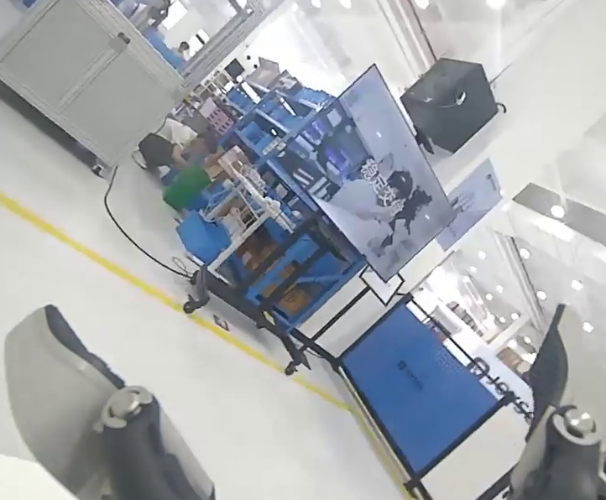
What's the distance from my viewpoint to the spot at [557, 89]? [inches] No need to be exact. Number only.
138

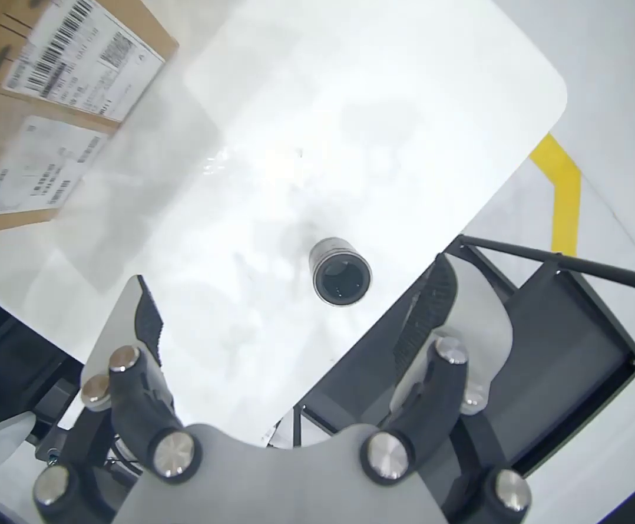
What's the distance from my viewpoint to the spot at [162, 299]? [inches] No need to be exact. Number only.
12

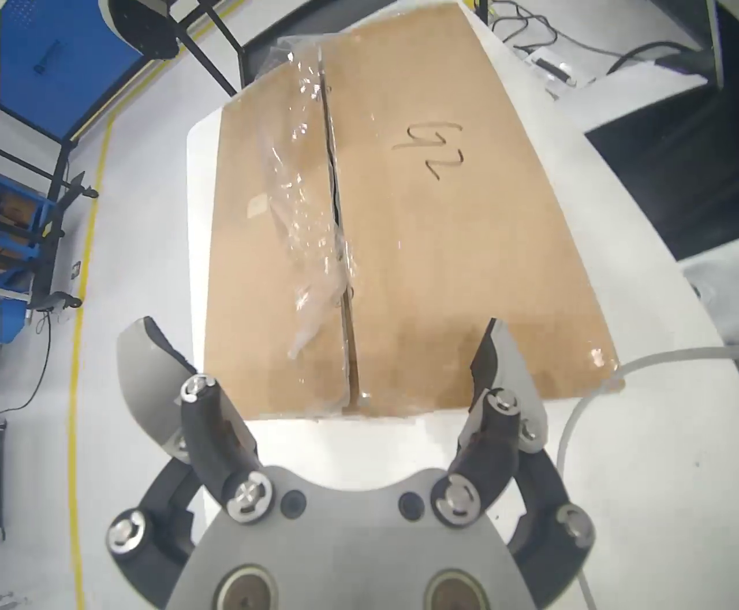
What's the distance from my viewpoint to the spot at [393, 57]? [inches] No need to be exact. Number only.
8

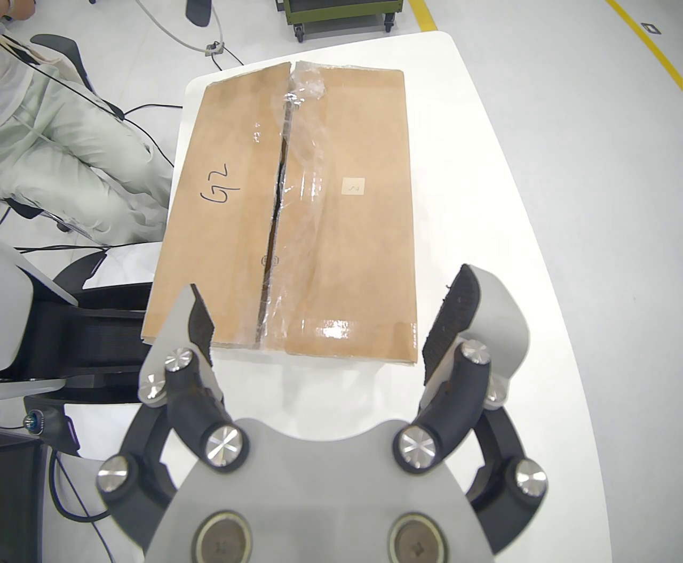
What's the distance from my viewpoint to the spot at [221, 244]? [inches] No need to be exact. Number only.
9

